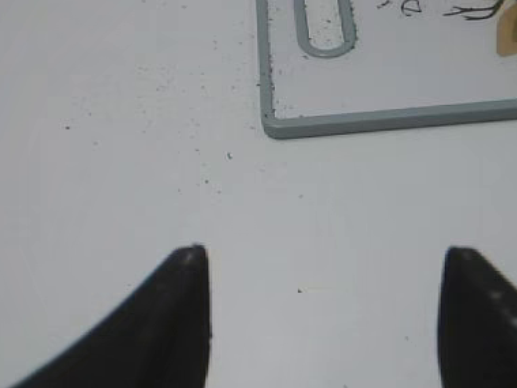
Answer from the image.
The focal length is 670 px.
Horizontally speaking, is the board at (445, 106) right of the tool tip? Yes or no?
yes
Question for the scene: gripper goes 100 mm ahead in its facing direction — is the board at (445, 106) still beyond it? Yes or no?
yes
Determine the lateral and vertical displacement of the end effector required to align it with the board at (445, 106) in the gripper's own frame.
right by 79 mm, down by 65 mm
